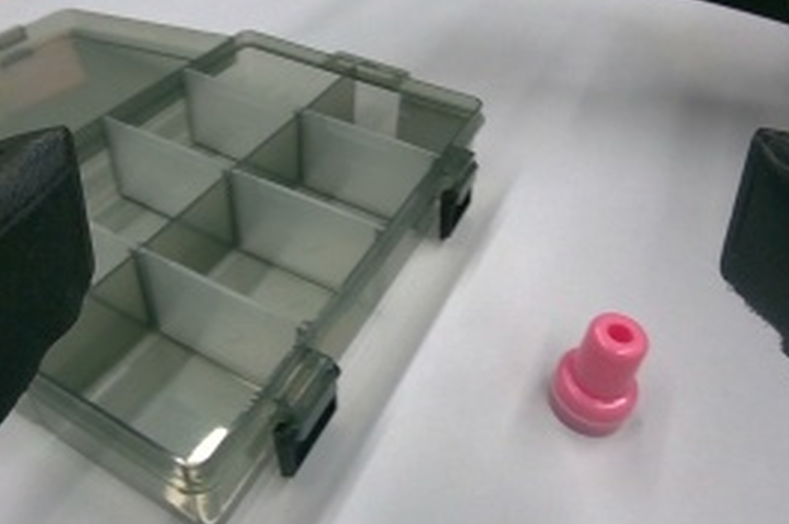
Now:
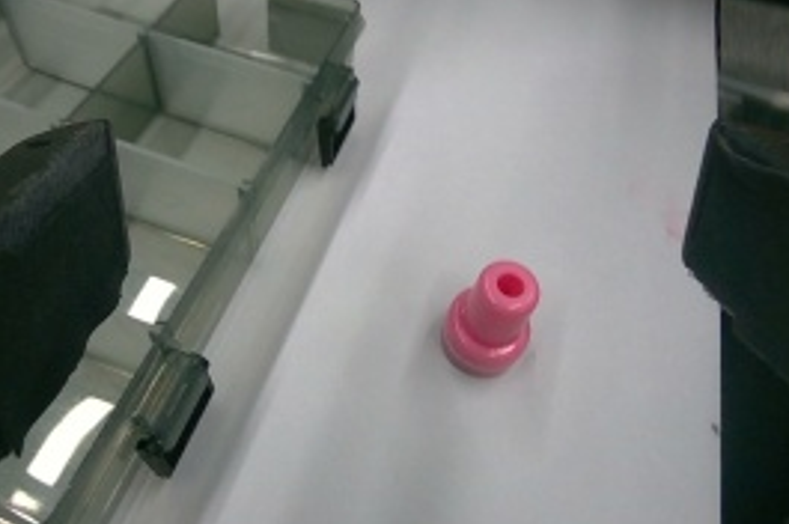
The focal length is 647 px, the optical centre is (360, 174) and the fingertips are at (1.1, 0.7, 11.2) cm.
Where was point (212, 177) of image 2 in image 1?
[353, 219]
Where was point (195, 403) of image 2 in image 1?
[323, 408]
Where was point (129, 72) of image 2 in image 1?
[278, 146]
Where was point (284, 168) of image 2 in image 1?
[406, 233]
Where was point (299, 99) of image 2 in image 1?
[426, 171]
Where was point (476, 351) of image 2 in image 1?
[586, 404]
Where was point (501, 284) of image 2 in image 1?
[611, 331]
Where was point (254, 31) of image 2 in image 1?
[386, 123]
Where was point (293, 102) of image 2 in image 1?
[420, 173]
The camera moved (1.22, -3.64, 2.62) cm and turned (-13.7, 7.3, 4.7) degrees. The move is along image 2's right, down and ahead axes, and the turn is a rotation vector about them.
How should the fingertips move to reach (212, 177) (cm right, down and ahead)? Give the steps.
Same point in image 1: (353, 219)
Lens distortion: small
With the camera's turn undone = (353, 219) rotated by (13.7, -7.3, -4.7) degrees = (266, 67)
Shift in y = 67 - 177 = -110 px
Pixels from centre = 67 - 174 = -107 px
Depth = (focal length * move down - pixels from centre * move ahead) / shift = (647 * (-3.64) - (-107) * 2.62) / (-110) = (-2355.08 - (-280.34)) / (-110) = -2074.74 / (-110) = 18.9 cm
Right of the camera = (x - centre x) * depth / focal length = (212 - 360) * 18.9 / 647 = -4.3 cm
Down from the camera = (y - centre y) * depth / focal length = (177 - 174) * 18.9 / 647 = 0.1 cm
From the fingertips = (right, down, depth) - fingertips = (-4.3, 0.1, 18.9) - (1.1, 0.7, 11.2) = (-5.4, -0.6, 7.7) cm
Between the fingers? no
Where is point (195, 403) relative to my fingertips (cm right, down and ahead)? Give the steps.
Same point in image 1: (323, 408)
Lens distortion: small
With the camera's turn undone = (323, 408) rotated by (13.7, -7.3, -4.7) degrees = (256, 251)
Shift in y = 251 - 403 = -152 px
Pixels from centre = 251 - 174 = 77 px
Depth = (focal length * move down - pixels from centre * move ahead) / shift = (647 * (-3.64) - 77 * 2.62) / (-152) = (-2355.08 - 201.74) / (-152) = -2556.82 / (-152) = 16.8 cm
Right of the camera = (x - centre x) * depth / focal length = (195 - 360) * 16.8 / 647 = -4.3 cm
Down from the camera = (y - centre y) * depth / focal length = (403 - 174) * 16.8 / 647 = 5.9 cm
From the fingertips = (right, down, depth) - fingertips = (-4.3, 5.9, 16.8) - (1.1, 0.7, 11.2) = (-5.4, 5.2, 5.6) cm
Between the fingers? no
